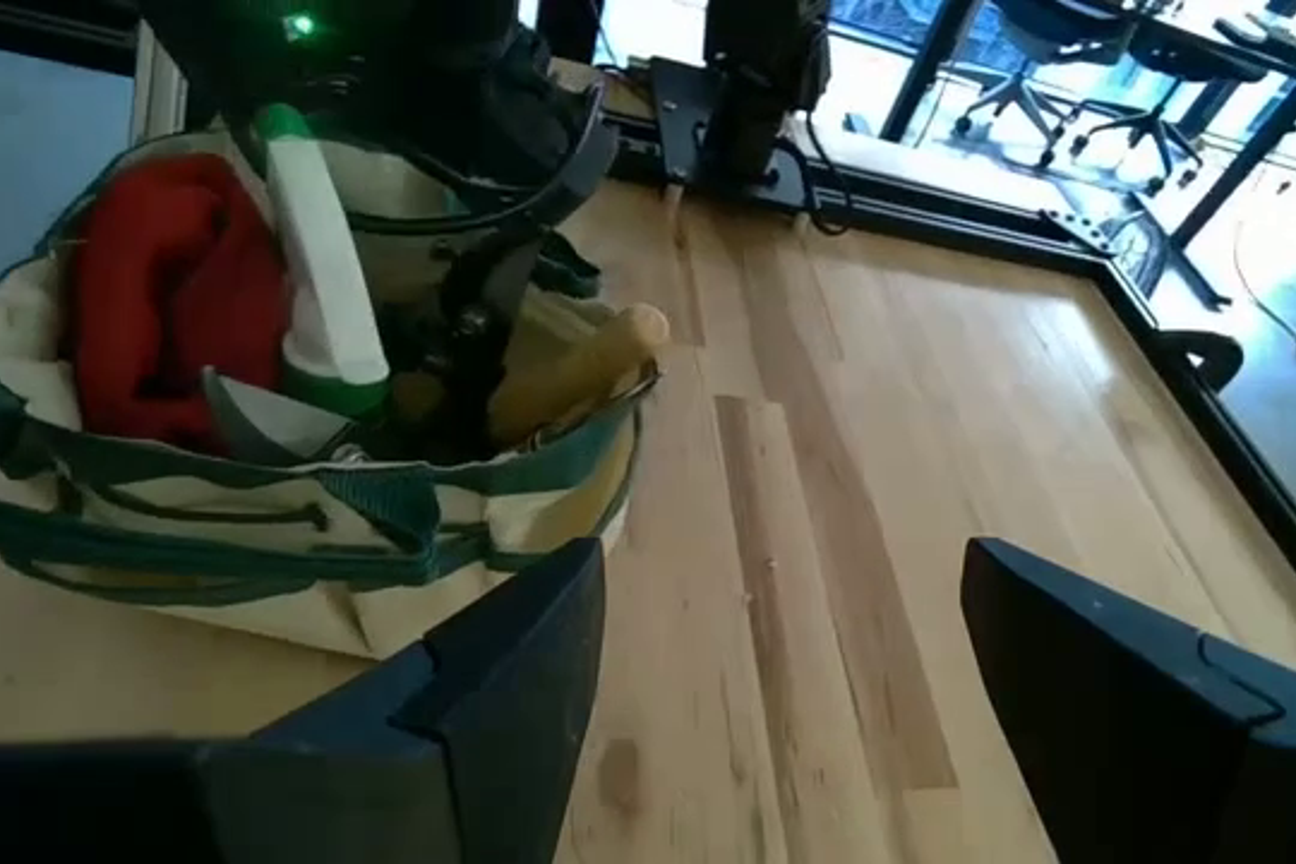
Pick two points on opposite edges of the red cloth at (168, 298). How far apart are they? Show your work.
Physical span: about 5.9 cm
Edges: (68, 287), (287, 311)
Span in pixels = sqrt((287 - 68)^2 + (311 - 287)^2) = 220 px
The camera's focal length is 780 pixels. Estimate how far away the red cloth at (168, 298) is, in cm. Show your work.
Depth = focal length * physical span / span in pixels = 780 * 5.9 / 220 = 20.9 cm
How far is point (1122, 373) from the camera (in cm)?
63.5
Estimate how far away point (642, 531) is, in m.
0.386
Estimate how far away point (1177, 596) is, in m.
0.473
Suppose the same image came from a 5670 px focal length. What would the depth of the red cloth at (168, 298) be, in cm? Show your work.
Depth = focal length * physical span / span in pixels = 5670 * 5.9 / 220 = 152.1 cm
